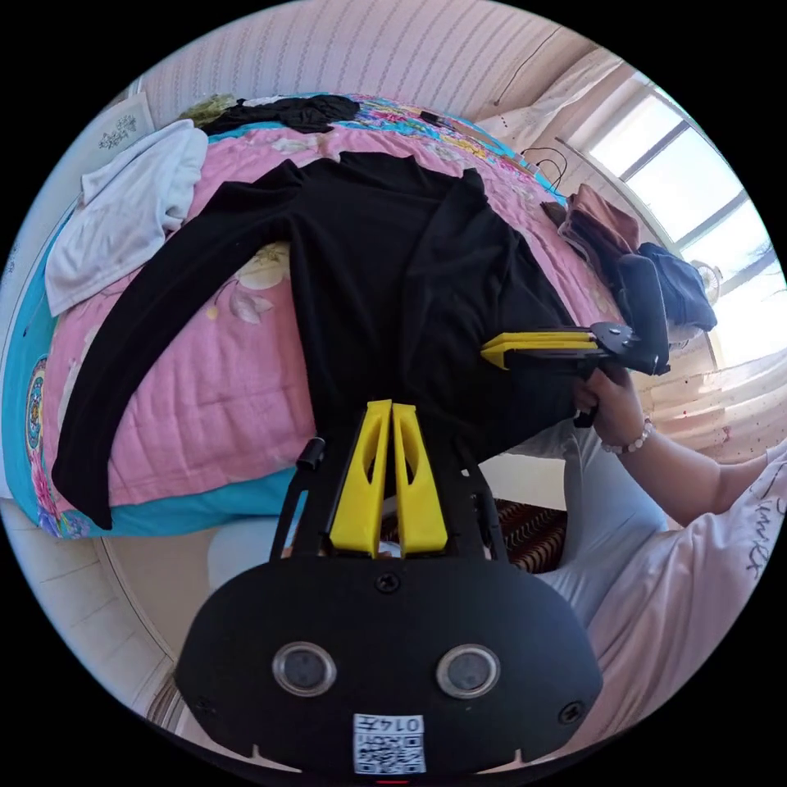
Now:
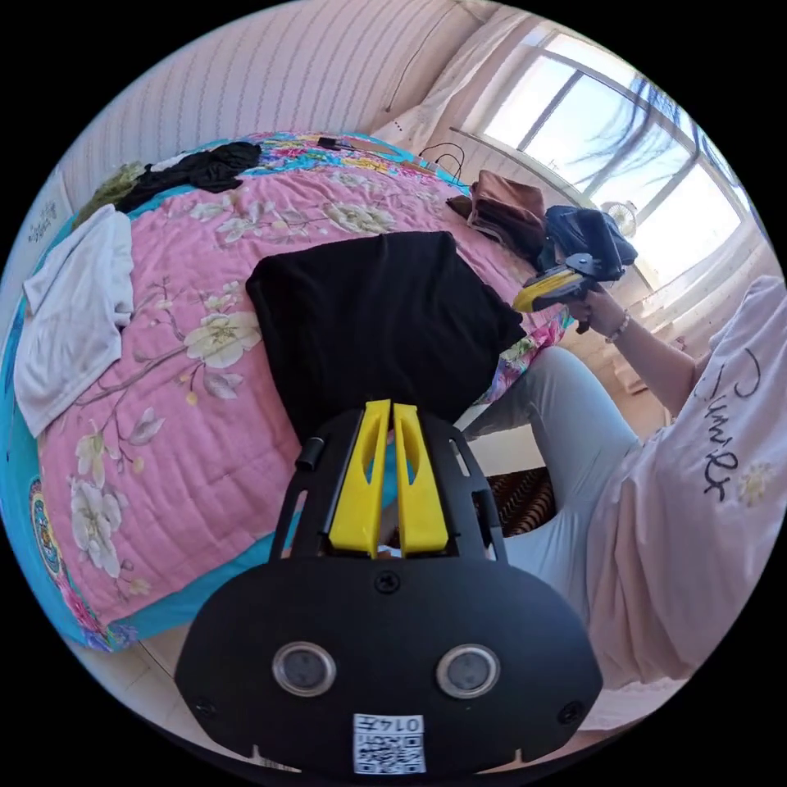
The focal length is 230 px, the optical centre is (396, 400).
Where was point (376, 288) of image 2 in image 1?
[448, 256]
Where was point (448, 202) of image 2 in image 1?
[542, 204]
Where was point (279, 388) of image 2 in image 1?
[307, 326]
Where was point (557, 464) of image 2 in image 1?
[580, 513]
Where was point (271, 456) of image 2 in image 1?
[274, 397]
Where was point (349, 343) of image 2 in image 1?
[401, 301]
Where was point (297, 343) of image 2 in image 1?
[343, 285]
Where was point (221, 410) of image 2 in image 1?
[238, 332]
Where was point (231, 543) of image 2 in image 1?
[202, 477]
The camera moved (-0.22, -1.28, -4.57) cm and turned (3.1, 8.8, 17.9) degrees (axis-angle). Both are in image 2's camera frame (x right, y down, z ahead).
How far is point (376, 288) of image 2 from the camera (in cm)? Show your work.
Match in image 1: (448, 256)
Lens distortion: too large to triangulate
Depth ≈ 32.7 cm
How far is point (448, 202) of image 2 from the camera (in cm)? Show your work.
Match in image 1: (542, 204)
Lens distortion: too large to triangulate
Depth ≈ 66.1 cm
